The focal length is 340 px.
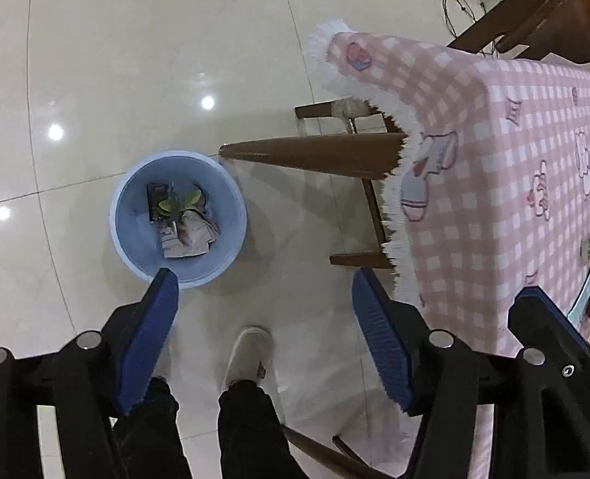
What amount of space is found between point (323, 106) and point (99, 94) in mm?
569

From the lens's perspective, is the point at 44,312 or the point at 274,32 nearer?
the point at 44,312

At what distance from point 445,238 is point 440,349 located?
0.642 ft

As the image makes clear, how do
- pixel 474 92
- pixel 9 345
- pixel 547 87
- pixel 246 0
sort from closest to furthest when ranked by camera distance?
pixel 474 92 < pixel 547 87 < pixel 9 345 < pixel 246 0

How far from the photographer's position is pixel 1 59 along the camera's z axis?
0.56 metres

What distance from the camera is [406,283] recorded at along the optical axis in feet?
1.04

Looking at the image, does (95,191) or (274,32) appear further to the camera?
(274,32)

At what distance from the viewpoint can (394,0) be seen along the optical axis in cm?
101.5

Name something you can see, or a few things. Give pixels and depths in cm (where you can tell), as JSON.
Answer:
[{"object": "white shoe", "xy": [246, 354], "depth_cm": 86.0}, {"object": "pink checked cloth", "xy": [500, 200], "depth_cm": 21.3}, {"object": "light blue trash bin", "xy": [131, 228]}]

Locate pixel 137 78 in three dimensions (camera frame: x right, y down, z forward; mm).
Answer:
(-398, -401, 726)

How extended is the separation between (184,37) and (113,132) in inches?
12.71

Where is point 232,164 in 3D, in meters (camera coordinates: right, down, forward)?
(-0.160, -0.191, 0.851)

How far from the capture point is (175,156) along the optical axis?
1.850 ft

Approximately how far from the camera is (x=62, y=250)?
2.306 ft

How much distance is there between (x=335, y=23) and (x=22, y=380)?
14.53 inches

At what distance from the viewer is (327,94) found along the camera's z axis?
3.071 feet

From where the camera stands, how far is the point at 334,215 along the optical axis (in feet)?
3.22

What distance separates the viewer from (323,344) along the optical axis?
39.94 inches
